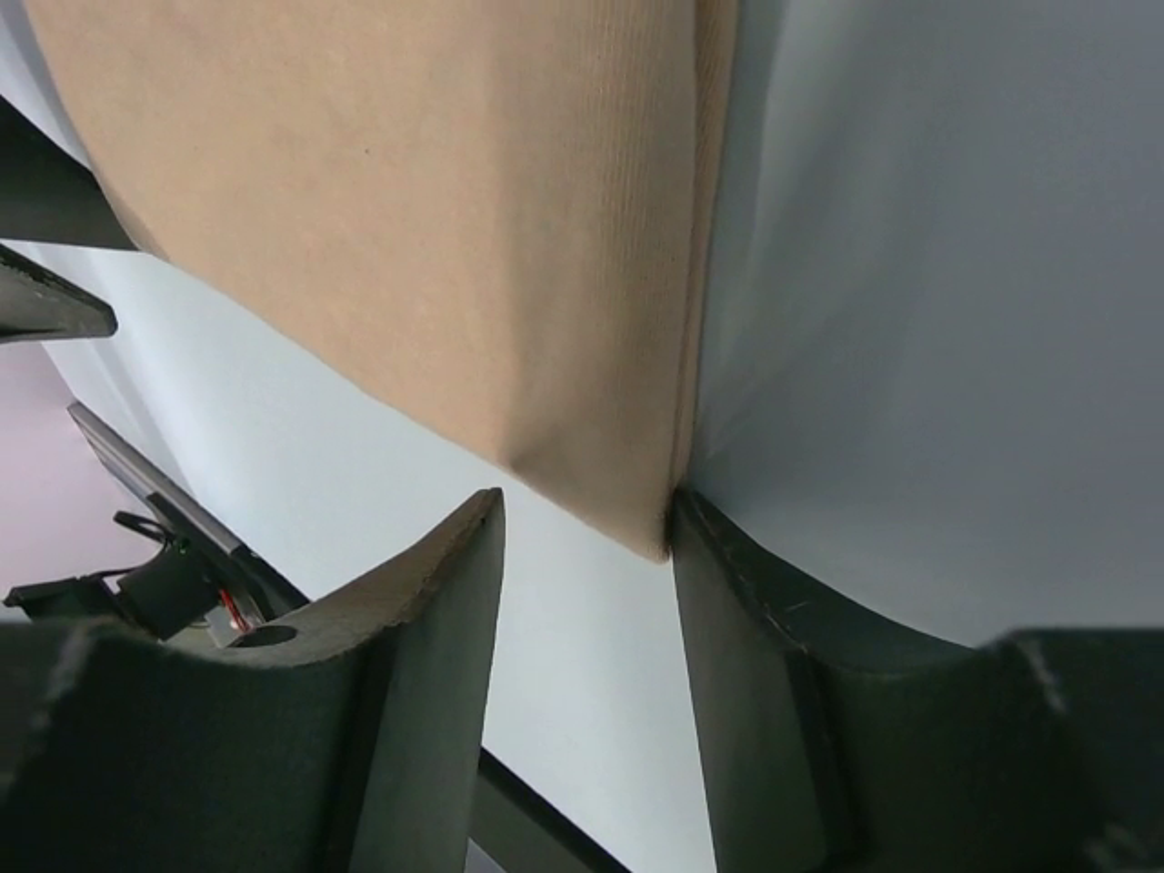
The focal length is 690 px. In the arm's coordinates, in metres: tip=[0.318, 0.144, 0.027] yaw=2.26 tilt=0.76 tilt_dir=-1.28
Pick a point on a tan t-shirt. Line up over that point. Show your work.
Tan t-shirt: at (401, 219)
Where the gripper would land: (596, 497)
Gap right in the picture ≈ -0.053 m
Gap up in the picture ≈ 0.054 m
Picture right, in the arm's axes = (cos(yaw), sin(yaw)) = (cos(2.26), sin(2.26)) = (-0.636, 0.772)
Picture up, in the arm's axes = (-sin(yaw), cos(yaw)) = (-0.772, -0.636)
Move = gap right × picture right + gap up × picture up = -0.053 × (-0.636, 0.772) + 0.054 × (-0.772, -0.636) = (-0.008, -0.075) m
New position = tip + move = (0.318, 0.144) + (-0.008, -0.075) = (0.310, 0.069) m
Distance to move = √((-0.008)² + (-0.075)²) = 0.075 m
Lined up before the move (within 0.02 m)? 0.075 ≥ 0.02, so no
